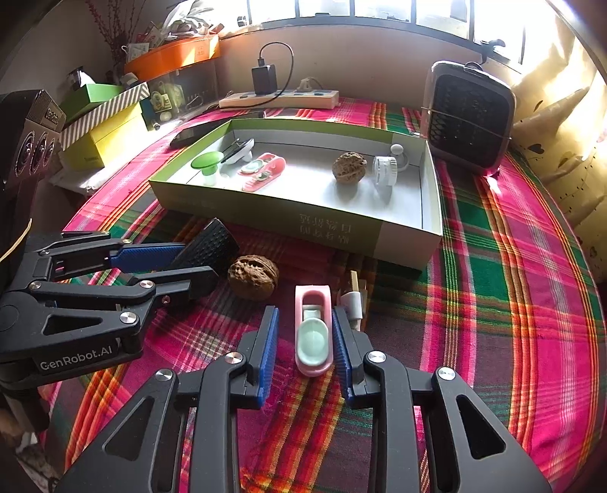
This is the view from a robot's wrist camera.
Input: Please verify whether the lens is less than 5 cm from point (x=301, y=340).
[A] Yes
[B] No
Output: [B]
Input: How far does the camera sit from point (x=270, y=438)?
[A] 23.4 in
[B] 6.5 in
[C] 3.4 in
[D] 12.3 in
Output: [C]
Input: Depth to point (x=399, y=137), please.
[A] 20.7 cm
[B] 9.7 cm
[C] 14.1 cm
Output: [A]
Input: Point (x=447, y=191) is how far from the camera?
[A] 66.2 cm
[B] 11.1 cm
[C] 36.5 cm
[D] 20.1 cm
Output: [D]
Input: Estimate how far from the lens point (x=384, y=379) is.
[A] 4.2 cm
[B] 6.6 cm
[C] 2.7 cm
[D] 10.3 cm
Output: [B]
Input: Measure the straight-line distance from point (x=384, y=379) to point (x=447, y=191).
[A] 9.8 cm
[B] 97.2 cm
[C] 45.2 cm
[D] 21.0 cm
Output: [D]
